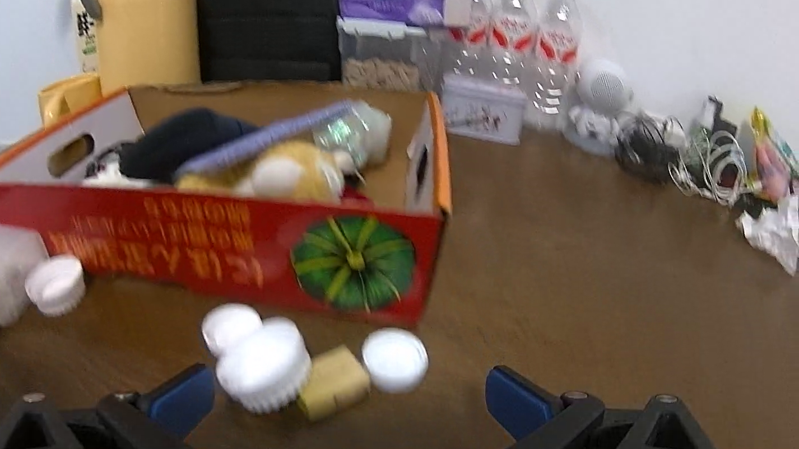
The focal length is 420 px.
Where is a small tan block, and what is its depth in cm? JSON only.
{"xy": [334, 384], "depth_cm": 17.3}
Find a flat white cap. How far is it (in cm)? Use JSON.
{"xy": [396, 361], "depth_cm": 18.5}
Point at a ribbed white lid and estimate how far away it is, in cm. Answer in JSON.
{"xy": [264, 370], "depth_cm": 16.0}
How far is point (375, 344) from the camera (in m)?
0.19
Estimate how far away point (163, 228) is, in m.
0.20
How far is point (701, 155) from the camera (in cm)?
42.0
